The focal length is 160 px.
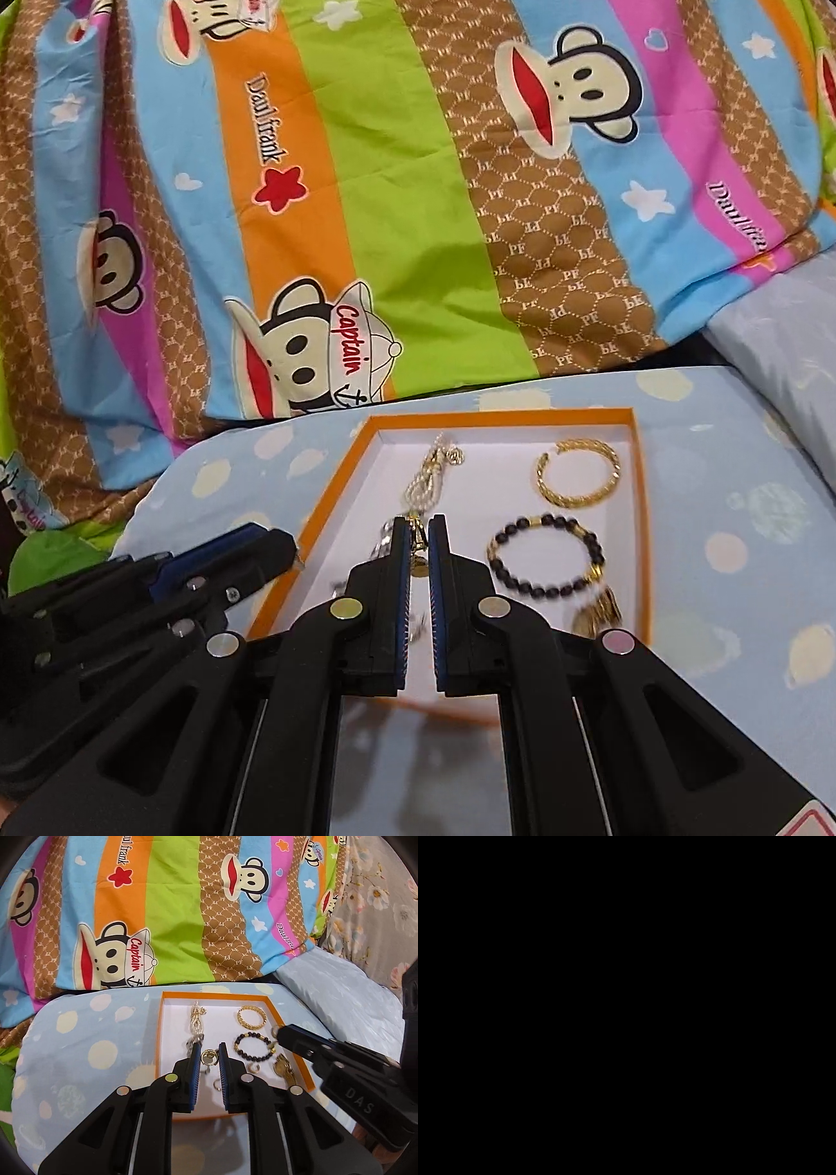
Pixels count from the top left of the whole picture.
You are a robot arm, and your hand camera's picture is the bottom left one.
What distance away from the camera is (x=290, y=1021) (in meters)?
0.309

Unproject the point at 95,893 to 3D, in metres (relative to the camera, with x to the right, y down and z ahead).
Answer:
(-0.260, -0.259, 0.230)

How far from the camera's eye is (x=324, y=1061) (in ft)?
0.232

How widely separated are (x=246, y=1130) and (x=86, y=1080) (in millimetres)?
215

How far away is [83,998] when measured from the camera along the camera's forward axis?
25.4 centimetres

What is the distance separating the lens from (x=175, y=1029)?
25.0 cm

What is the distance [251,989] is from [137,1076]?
0.308 m

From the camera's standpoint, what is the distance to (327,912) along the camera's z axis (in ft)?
2.096

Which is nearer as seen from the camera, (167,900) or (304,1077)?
(304,1077)

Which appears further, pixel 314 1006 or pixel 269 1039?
pixel 314 1006

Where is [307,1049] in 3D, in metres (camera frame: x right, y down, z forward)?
(0.072, 0.032, 0.099)

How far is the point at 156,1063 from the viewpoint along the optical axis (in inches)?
6.94

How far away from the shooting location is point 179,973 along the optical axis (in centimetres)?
38.5

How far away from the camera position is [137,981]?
0.332 meters

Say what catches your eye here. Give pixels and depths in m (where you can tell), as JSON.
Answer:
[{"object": "striped monkey-print quilt", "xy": [170, 914], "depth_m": 0.338}, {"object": "gold bangle", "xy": [251, 1017]}, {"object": "dark bead bracelet", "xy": [252, 1047]}, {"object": "pearl chain", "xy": [197, 1018]}, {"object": "gold hoop earring", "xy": [209, 1058]}, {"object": "pale blue pillow", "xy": [340, 997], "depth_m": 0.371}]

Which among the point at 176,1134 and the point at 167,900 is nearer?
the point at 176,1134

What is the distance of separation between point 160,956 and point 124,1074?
289 mm

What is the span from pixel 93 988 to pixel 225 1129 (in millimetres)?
375
